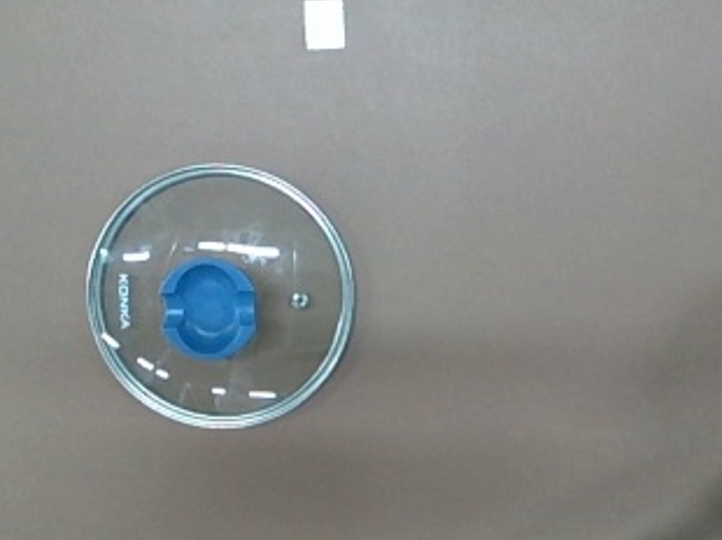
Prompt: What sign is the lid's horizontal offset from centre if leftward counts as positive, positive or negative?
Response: positive

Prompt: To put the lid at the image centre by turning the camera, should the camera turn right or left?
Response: left

